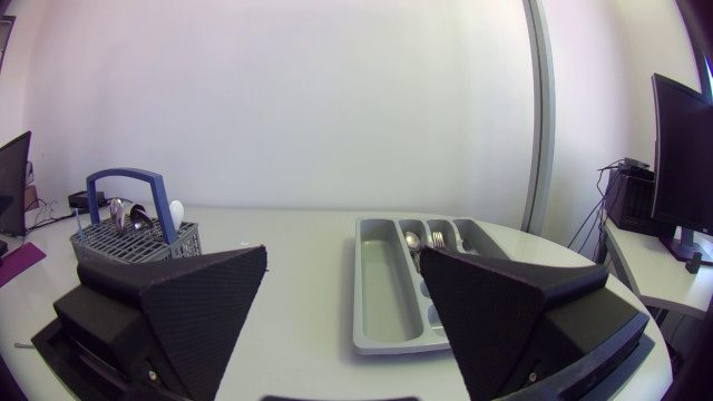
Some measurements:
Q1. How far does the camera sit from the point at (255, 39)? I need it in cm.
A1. 70.1 cm

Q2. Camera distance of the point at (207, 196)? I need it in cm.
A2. 81.2 cm

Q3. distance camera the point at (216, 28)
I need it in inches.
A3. 26.8 in

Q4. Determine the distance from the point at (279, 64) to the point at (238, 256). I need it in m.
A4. 0.794 m

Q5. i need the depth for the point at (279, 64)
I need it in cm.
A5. 72.6 cm

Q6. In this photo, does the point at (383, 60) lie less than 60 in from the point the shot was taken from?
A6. Yes

